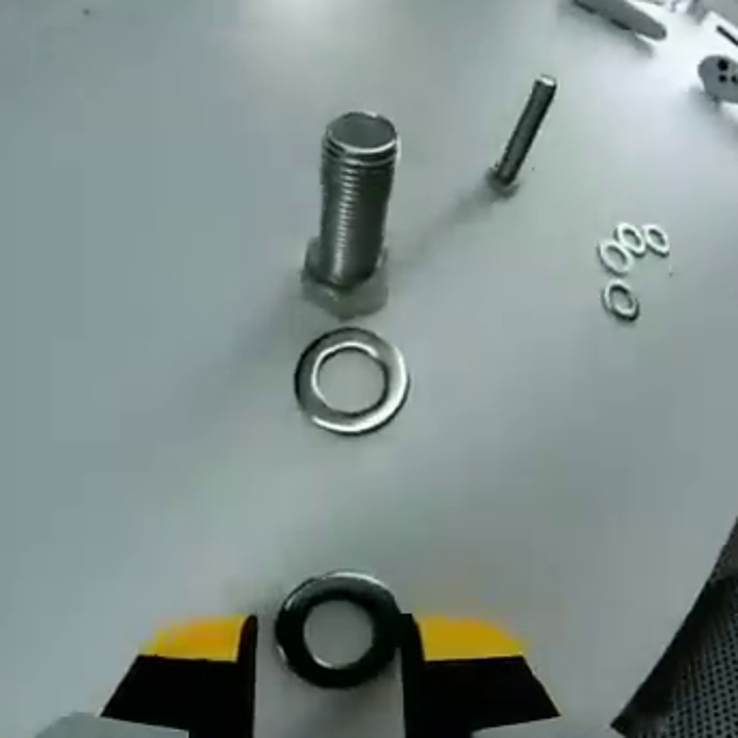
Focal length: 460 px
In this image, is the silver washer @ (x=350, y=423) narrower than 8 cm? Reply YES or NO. YES
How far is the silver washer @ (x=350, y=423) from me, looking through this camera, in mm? Around 142 mm
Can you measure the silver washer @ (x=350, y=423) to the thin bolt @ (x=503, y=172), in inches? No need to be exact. Around 5 in
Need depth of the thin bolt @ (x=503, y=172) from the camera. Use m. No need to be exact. Around 0.17 m
